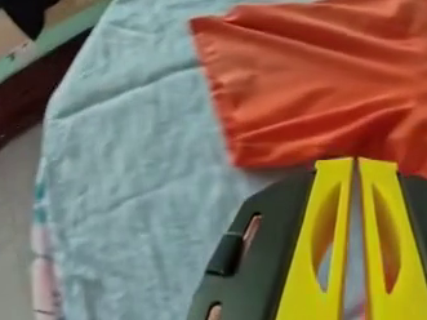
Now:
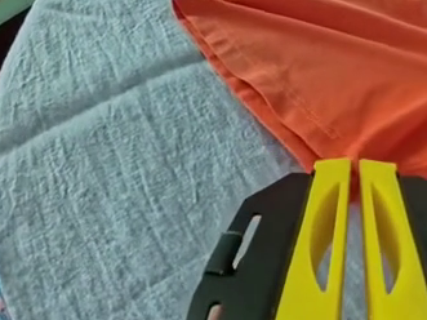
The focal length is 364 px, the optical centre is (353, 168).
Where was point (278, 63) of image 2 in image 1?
[250, 69]
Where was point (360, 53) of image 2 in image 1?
[318, 62]
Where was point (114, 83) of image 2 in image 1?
[139, 78]
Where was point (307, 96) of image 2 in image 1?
[262, 93]
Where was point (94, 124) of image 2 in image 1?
[121, 104]
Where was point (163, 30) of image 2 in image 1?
[179, 42]
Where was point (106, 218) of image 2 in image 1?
[113, 160]
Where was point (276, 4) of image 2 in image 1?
[262, 24]
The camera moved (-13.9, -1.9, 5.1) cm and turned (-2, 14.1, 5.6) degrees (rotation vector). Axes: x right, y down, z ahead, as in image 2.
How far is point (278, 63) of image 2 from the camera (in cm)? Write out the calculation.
Same point in image 1: (250, 69)
Lens distortion: small
With the camera's turn undone = (250, 69) rotated by (2, -14.1, -5.6) degrees = (130, 60)
Disparity in x = 130 − 278 = -148 px
Pixels from centre = 130 − 353 = -223 px
Depth = (focal length × move right − pixels from centre × move ahead) ÷ disparity = (364 × (-13.9) − (-223) × 5.1) ÷ (-148) = (-5059.6 − (-1137.3)) ÷ (-148) = -3922.3 ÷ (-148) = 26.5 cm
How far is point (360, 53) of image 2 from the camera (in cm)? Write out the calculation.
Same point in image 1: (318, 62)
Lens distortion: small
With the camera's turn undone = (318, 62) rotated by (2, -14.1, -5.6) degrees = (211, 50)
Disparity in x = 211 − 360 = -149 px
Pixels from centre = 211 − 353 = -142 px
Depth = (focal length × move right − pixels from centre × move ahead) ÷ disparity = (364 × (-13.9) − (-142) × 5.1) ÷ (-149) = (-5059.6 − (-724.2)) ÷ (-149) = -4335.4 ÷ (-149) = 29.1 cm
